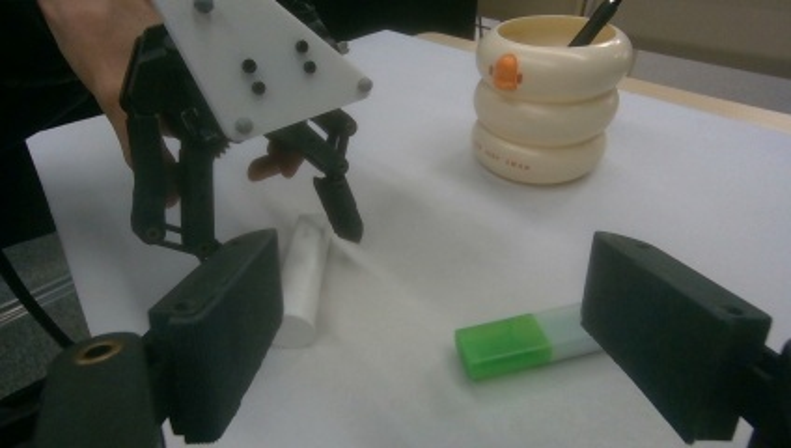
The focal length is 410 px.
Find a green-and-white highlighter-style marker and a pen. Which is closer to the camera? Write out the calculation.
Green-and-white highlighter-style marker: at (506, 346), depth ≈ 18.8 cm
Pen: at (586, 32), depth ≈ 26.3 cm
Compare the depths: 18.8 < 26.3
Answer: green-and-white highlighter-style marker
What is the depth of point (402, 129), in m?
0.387
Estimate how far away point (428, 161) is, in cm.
34.1
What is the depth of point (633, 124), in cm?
37.1
